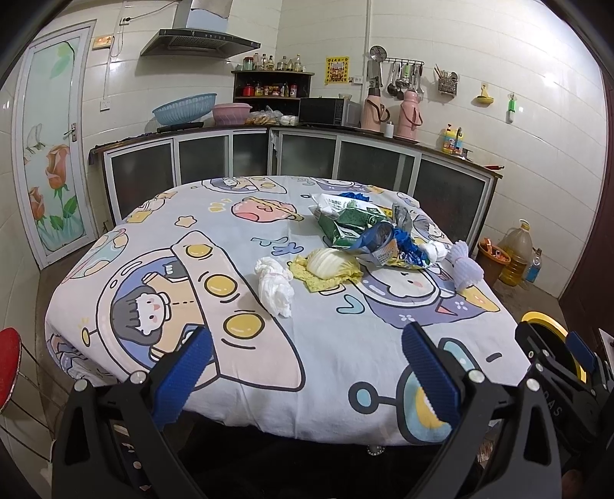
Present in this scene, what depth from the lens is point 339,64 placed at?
5.422 feet

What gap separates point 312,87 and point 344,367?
8.405ft

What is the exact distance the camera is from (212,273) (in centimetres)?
33.1

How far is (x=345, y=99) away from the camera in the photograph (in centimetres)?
153.5

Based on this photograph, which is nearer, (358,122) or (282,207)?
(282,207)

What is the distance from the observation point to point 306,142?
1.68 m

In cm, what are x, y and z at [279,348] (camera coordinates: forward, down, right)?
(22.9, 8.8, -2.8)

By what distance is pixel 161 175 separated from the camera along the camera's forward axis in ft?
4.20

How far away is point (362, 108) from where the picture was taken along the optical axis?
1.64 meters

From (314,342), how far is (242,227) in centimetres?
30.7

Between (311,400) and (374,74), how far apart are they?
7.537ft

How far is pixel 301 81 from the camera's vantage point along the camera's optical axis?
195.2cm

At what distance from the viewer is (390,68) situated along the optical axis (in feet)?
4.66

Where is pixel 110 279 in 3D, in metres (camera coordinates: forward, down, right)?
(0.276, 0.027, -0.310)

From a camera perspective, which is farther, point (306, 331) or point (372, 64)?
point (372, 64)

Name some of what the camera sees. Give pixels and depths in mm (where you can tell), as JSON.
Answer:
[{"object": "cartoon cloth", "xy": [345, 346], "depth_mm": 240}, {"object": "crumpled white tissue", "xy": [274, 286], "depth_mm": 265}, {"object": "red stool", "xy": [7, 361]}, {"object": "white foam net", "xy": [466, 269]}]

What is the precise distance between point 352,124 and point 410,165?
2.456 feet

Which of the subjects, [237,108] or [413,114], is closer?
[413,114]
